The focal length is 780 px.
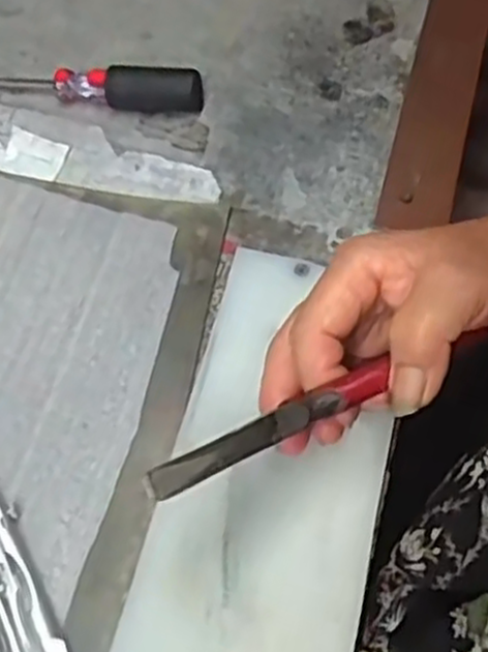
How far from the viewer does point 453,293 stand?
0.913 feet

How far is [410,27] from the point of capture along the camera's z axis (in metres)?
0.461

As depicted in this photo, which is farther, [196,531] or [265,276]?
[265,276]

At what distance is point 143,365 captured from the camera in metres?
0.384

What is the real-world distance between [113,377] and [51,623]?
107 millimetres

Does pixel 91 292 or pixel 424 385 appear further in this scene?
pixel 91 292

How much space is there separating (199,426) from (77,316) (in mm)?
85

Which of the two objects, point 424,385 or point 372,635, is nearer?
point 424,385

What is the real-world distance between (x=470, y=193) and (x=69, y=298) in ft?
2.964

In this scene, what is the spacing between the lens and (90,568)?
353 millimetres

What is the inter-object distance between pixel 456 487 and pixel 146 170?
0.242 m

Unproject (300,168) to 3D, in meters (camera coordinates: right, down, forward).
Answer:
(0.032, -0.088, 0.427)

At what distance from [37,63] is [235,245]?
17.5 centimetres

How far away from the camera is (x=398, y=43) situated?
45.8 centimetres

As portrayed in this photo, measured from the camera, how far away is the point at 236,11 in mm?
474

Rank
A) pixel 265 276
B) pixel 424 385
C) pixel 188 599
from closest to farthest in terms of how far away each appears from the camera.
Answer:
pixel 424 385, pixel 188 599, pixel 265 276

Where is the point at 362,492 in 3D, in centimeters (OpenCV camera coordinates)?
(5.3, 7.2, 34.6)

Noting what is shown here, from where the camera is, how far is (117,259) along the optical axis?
0.407 metres

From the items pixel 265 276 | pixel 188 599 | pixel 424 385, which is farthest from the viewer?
pixel 265 276

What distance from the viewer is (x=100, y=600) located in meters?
0.348

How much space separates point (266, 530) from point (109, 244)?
164mm

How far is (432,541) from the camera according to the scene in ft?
1.356

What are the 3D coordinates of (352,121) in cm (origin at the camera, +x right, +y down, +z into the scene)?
(6.3, -11.8, 43.8)
